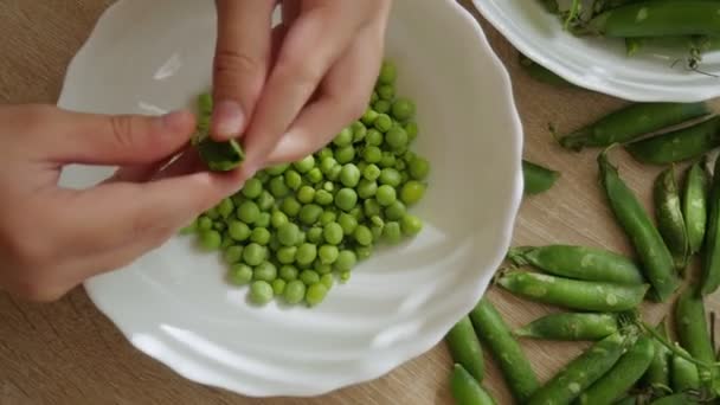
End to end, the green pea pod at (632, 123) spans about 0.08 m.
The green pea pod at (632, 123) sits 0.64 m from the camera.
